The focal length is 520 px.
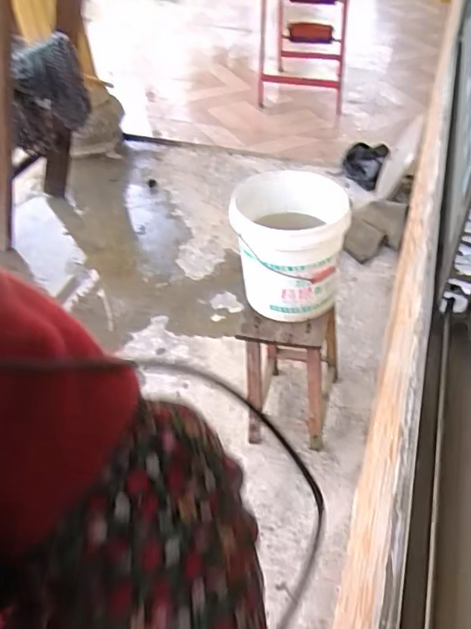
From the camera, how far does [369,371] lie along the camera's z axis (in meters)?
1.731

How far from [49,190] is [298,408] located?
1.807m

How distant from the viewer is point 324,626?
1.152 m

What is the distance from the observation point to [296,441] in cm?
153.1

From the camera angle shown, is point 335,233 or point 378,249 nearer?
point 335,233

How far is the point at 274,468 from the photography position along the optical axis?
1513 millimetres

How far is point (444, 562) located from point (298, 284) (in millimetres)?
932

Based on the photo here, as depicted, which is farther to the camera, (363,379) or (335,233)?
(363,379)

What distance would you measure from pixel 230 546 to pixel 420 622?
0.142m

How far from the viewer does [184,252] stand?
242.3cm

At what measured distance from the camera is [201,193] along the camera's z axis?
2.922 m

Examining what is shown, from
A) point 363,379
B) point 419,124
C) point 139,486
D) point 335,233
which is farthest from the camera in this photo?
point 419,124

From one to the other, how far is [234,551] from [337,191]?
117.1 centimetres

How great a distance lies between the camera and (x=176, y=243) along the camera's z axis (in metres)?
2.501

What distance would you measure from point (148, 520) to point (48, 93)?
7.606ft

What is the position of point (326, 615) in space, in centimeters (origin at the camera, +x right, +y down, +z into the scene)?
(22.0, 71.4, 116.4)

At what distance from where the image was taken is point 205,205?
2.787 meters

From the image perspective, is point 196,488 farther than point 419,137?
No

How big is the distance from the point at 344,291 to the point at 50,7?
166.0 centimetres

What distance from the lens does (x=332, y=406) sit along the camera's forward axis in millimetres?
1642

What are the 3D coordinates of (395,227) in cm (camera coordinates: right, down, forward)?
(76.1, -40.2, 238.0)

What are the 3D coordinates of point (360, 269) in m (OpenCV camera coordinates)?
(0.575, -0.197, 2.286)

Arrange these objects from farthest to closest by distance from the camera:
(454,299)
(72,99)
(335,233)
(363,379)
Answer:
(72,99) → (363,379) → (335,233) → (454,299)
